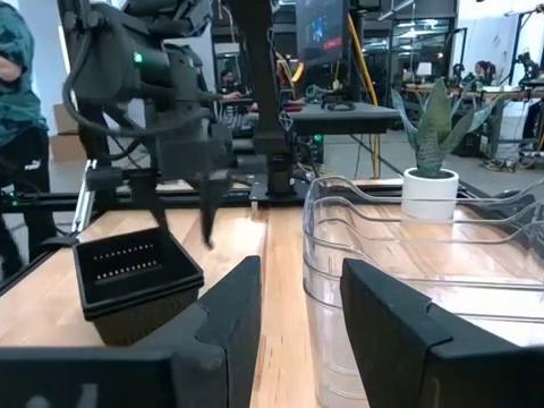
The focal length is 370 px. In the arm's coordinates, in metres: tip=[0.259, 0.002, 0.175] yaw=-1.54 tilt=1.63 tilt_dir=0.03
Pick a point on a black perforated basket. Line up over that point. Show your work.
Black perforated basket: pixel (138, 272)
Going straight down, the gripper lands: below the image
Error right in the image ≈ -0.165 m
Error up in the image ≈ 0.281 m
Image right, in the arm's axes = (cos(yaw), sin(yaw)) = (cos(-1.54), sin(-1.54)) = (0.031, -1.000)
Image up, in the arm's axes = (-sin(yaw), cos(yaw)) = (1.000, 0.031)
Move = error right · image right + error up · image up = -0.165 · (0.031, -1.000) + 0.281 · (1.000, 0.031) = (0.276, 0.174) m
Goal = tip + move = (0.259, 0.002) + (0.276, 0.174) = (0.535, 0.176) m
Length of the move = √(0.276² + 0.174²) = 0.326 m
Already lined up (within 0.02 m)? 0.326 ≥ 0.02, so no
